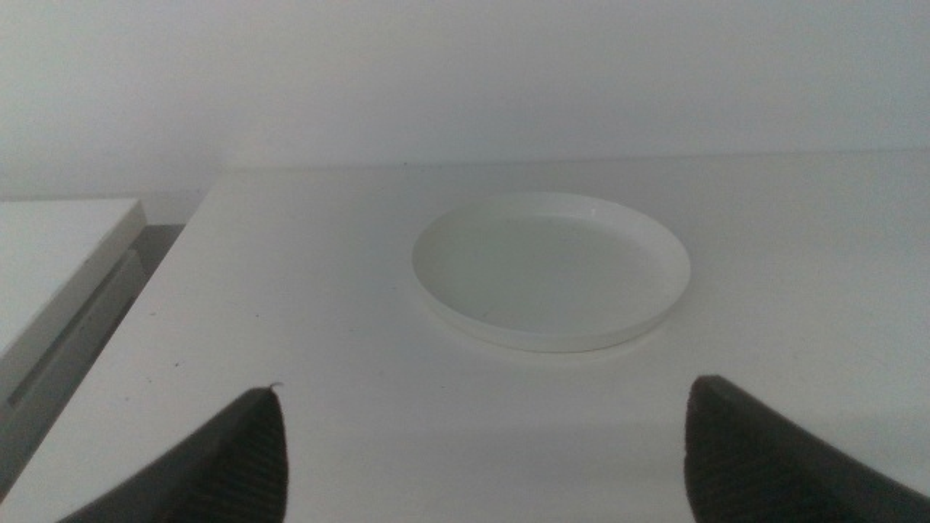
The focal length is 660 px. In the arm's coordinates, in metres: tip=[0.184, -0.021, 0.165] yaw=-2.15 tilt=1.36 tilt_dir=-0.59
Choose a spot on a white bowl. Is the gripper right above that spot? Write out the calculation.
White bowl: pixel (554, 270)
Going straight down, the gripper lands: below the picture
Gap right in the picture ≈ 0.066 m
Gap up in the picture ≈ 0.296 m
Picture right, in the arm's axes = (cos(yaw), sin(yaw)) = (cos(-2.15), sin(-2.15)) = (-0.547, -0.837)
Picture up, in the arm's axes = (-sin(yaw), cos(yaw)) = (0.837, -0.547)
Move = gap right × picture right + gap up × picture up = 0.066 × (-0.547, -0.837) + 0.296 × (0.837, -0.547) = (0.212, -0.217) m
Target = tip + move = (0.184, -0.021) + (0.212, -0.217) = (0.396, -0.238) m
Distance to move = √(0.212² + (-0.217)²) = 0.303 m
Lined up (within 0.02 m)? 0.303 ≥ 0.02, so no
